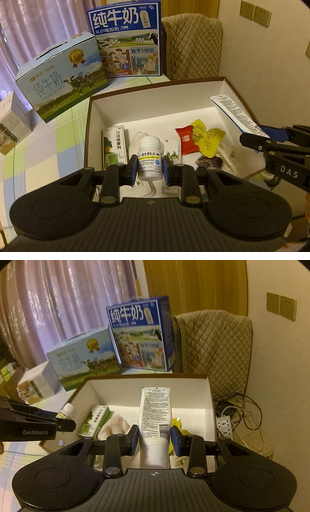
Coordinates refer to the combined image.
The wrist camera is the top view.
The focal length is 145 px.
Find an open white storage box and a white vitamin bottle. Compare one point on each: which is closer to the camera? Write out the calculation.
Open white storage box: at (155, 105), depth ~ 36.6 cm
White vitamin bottle: at (150, 155), depth ~ 14.4 cm
Comparison: 14.4 < 36.6
Closer to the camera: white vitamin bottle
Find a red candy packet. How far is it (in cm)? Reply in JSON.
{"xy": [187, 142], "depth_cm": 32.9}
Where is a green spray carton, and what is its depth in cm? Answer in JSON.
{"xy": [114, 147], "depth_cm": 32.3}
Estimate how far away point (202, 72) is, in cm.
75.3
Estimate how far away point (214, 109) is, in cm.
41.3
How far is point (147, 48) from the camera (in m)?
0.430
